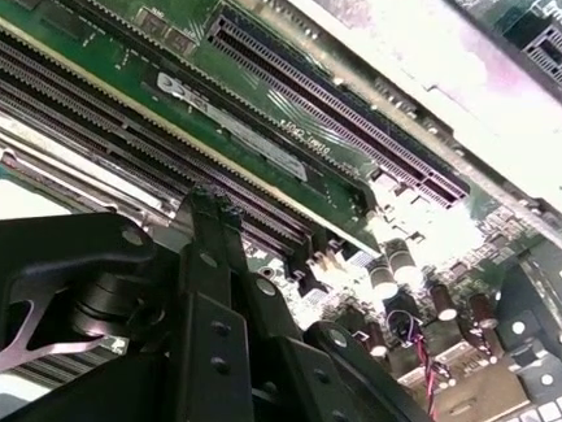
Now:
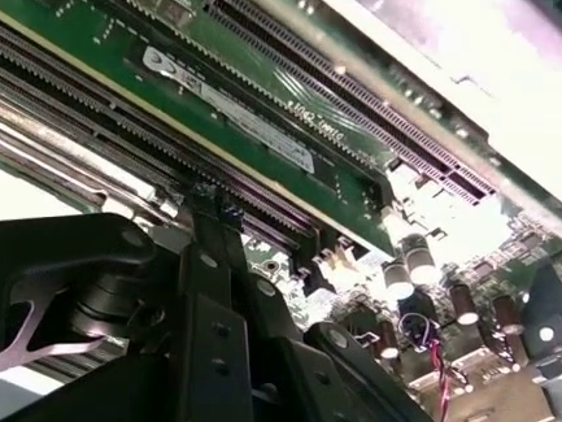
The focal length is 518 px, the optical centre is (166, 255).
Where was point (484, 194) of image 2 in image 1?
[456, 198]
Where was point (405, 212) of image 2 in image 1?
[387, 218]
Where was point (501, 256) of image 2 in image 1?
[474, 256]
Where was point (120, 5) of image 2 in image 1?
[133, 37]
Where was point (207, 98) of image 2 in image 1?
[212, 115]
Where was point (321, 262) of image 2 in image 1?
[313, 265]
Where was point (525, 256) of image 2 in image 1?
[494, 256]
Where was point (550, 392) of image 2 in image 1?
[525, 379]
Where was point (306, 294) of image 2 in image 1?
[302, 294]
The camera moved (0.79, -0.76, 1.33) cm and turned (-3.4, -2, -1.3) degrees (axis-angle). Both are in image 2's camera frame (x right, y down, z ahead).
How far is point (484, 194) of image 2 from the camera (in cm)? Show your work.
In image 1: (456, 198)
Lens distortion: small
Corrected for the turn = (456, 198) rotated by (3.4, 2, 1.3) degrees = (484, 172)
Parallax in y = 172 - 194 = -22 px
Pixels from centre = 172 - 255 = -83 px
Depth = (focal length × move down - pixels from centre × move ahead) / parallax = (518 × (-0.76) - (-83) × 1.33) / (-22) = (-393.68 - (-110.39)) / (-22) = -283.29 / (-22) = 12.9 cm
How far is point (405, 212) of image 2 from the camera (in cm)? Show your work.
In image 1: (387, 218)
Lens distortion: small
Corrected for the turn = (387, 218) rotated by (3.4, 2, 1.3) degrees = (411, 191)
Parallax in y = 191 - 212 = -21 px
Pixels from centre = 191 - 255 = -64 px
Depth = (focal length × move down - pixels from centre × move ahead) / parallax = (518 × (-0.76) - (-64) × 1.33) / (-21) = (-393.68 - (-85.12)) / (-21) = -308.56 / (-21) = 14.7 cm
